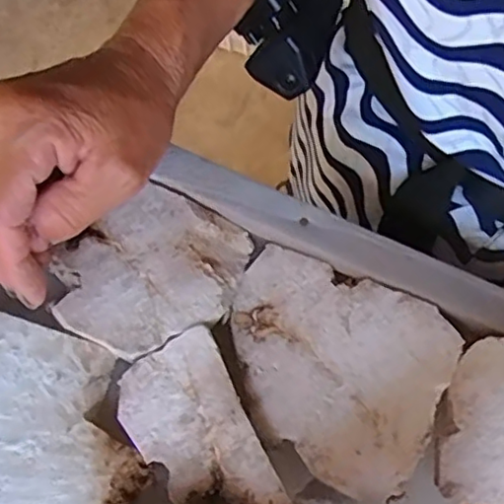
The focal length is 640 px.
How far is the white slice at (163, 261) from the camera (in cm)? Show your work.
Opposite edges: (67, 243), (219, 320)
Actual size ≈ 8.0 cm
Apparent size = sqrt((219 - 67)^2 + (320 - 243)^2) = 170 px
Depth = focal length * actual size / apparent size = 640 * 8.0 / 170 = 30.1 cm
